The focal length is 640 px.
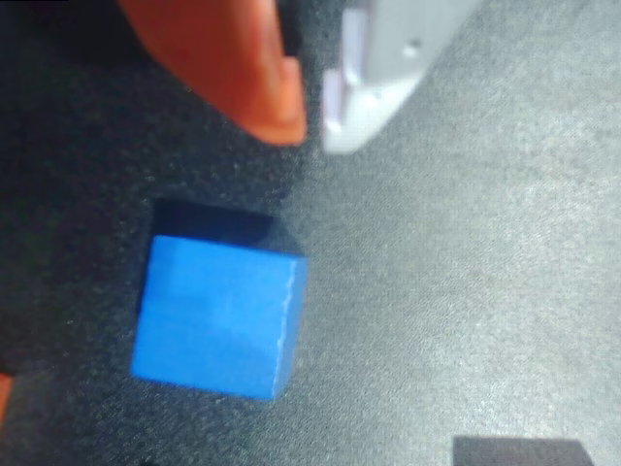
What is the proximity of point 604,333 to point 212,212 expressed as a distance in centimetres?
7.1

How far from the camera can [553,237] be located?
108mm

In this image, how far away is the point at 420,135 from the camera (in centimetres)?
11.2

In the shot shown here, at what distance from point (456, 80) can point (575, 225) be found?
0.109ft

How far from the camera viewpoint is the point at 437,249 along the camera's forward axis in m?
0.109

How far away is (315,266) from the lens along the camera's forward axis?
0.110 m

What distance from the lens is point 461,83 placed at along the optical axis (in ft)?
0.370

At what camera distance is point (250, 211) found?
4.42 inches

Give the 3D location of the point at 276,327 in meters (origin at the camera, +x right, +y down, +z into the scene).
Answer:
(-0.008, 0.014, 0.092)

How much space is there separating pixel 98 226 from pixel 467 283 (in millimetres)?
66

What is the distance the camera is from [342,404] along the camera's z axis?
0.349 ft

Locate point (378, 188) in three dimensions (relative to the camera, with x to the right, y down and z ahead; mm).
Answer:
(8, -7, 111)

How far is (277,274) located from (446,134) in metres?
0.041

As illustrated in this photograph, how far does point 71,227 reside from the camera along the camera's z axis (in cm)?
11.4
